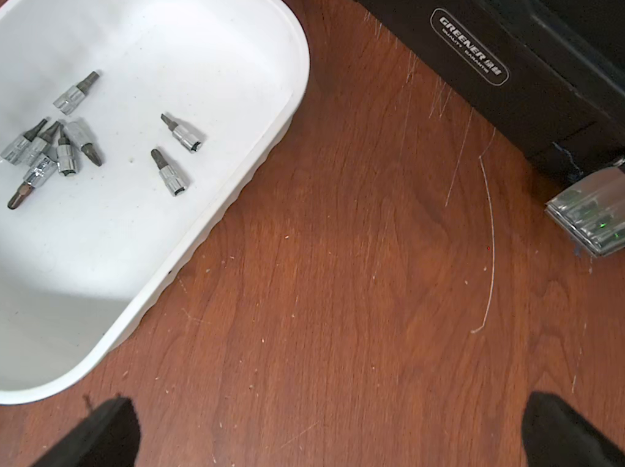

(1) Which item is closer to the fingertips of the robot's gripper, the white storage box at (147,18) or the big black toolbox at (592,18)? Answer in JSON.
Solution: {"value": "big black toolbox"}
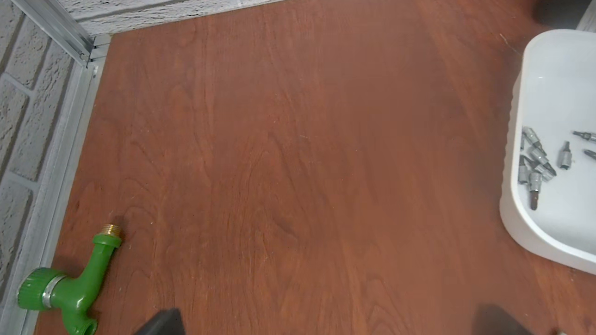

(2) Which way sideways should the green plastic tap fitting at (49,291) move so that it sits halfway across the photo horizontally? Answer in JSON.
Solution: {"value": "right"}
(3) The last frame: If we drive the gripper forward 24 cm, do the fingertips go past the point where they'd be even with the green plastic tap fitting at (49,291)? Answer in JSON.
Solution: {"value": true}
